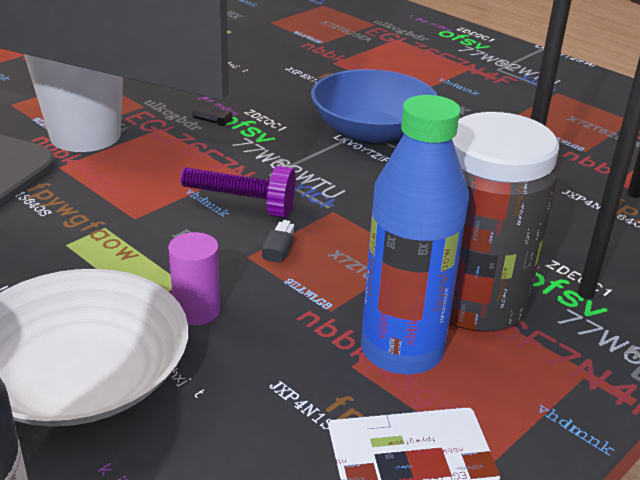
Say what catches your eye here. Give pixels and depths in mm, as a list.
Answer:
- bolt (248, 187): 665 mm
- plug (278, 242): 623 mm

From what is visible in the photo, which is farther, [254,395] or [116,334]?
[116,334]

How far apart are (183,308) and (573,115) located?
46.6 centimetres

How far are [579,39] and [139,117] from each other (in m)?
2.179

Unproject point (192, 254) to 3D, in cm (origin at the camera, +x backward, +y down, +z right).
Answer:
(-54.1, 0.9, -7.9)

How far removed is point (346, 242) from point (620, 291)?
198 mm

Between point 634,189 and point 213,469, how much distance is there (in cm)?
43.3

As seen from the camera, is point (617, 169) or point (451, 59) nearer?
point (617, 169)

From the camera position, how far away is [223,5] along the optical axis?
1.623 feet

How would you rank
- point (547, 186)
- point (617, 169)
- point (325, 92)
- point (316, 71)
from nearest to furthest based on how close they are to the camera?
point (547, 186) < point (617, 169) < point (325, 92) < point (316, 71)

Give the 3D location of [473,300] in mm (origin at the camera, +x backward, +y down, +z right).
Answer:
(-550, 38, 97)

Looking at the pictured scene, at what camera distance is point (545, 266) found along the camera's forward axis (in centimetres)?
63.4

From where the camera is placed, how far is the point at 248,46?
0.952 metres

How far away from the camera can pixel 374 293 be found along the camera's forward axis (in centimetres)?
51.5

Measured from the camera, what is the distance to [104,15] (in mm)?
527

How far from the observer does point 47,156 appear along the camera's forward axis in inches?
28.23

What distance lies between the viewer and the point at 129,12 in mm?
518

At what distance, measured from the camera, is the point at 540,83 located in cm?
57.7
